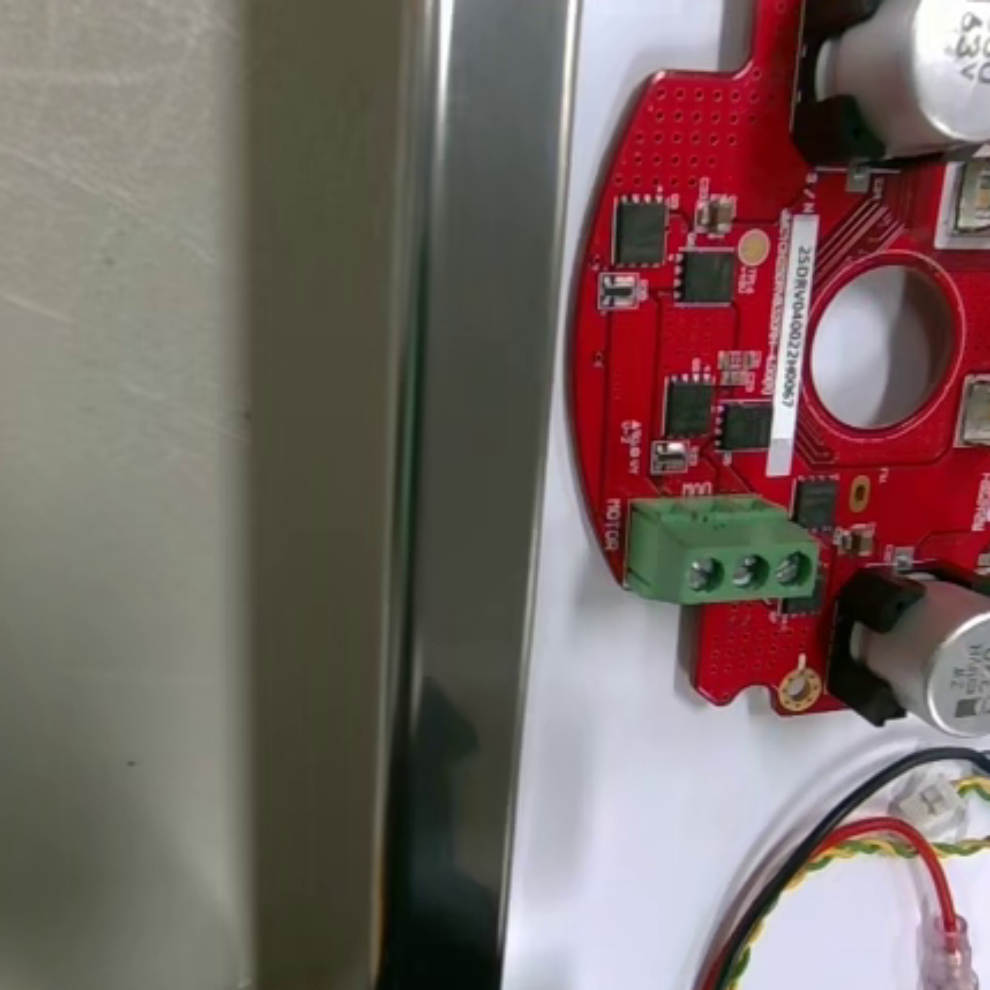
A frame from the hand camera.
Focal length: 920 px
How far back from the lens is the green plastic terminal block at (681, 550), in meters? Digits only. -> 0.106
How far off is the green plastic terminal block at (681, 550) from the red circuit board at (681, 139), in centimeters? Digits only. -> 4.5
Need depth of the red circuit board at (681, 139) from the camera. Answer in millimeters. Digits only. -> 99
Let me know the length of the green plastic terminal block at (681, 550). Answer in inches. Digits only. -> 0.9
